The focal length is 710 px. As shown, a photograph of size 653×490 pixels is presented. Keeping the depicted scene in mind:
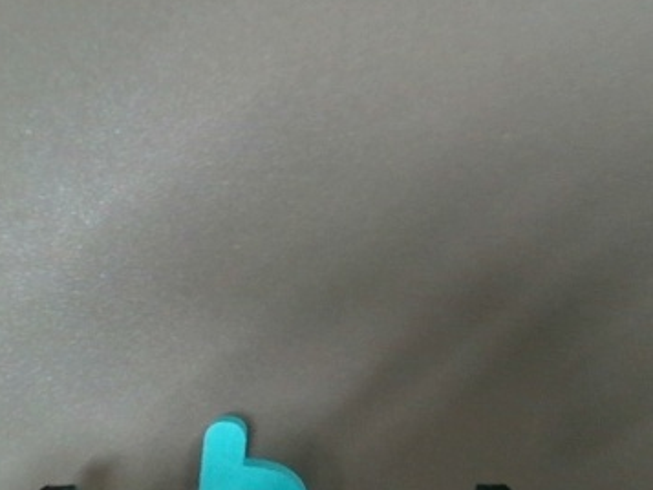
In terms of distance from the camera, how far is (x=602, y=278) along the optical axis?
0.575ft

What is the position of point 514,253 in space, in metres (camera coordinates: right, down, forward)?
(0.046, 0.002, 0.173)

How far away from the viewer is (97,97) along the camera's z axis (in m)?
0.17

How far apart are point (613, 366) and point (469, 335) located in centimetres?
3.7

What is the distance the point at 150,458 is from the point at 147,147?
73mm

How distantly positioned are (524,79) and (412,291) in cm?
5.9

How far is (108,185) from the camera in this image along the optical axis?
16.5 centimetres

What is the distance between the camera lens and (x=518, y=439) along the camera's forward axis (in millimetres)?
173

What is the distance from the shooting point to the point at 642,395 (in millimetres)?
176

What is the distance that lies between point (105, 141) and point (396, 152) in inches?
2.71

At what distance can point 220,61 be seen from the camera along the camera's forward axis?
0.17 m

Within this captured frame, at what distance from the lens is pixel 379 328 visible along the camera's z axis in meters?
0.17

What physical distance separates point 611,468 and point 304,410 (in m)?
0.08

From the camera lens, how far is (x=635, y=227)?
17.6 cm

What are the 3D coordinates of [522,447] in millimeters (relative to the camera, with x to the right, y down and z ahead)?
(48, 49, 173)

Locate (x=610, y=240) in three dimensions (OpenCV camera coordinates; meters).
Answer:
(0.070, -0.001, 0.175)

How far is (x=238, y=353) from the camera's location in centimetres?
16.8

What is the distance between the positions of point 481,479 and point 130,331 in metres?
0.09
